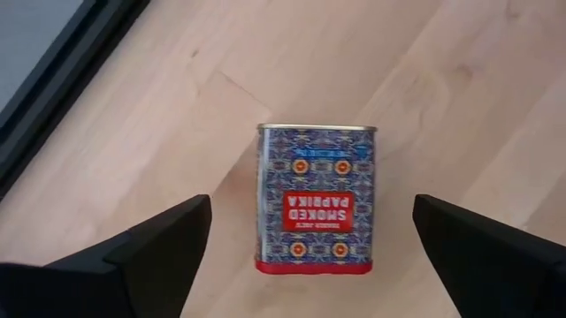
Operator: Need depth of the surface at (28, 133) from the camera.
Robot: Depth: 180 mm.
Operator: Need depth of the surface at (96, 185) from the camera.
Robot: Depth: 193 mm.
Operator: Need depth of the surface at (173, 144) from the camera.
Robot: Depth: 193 mm.
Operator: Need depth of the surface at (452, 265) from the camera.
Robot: Depth: 86 mm.
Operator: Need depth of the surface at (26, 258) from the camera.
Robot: Depth: 194 mm.
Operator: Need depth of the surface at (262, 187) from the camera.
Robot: Depth: 151 mm.
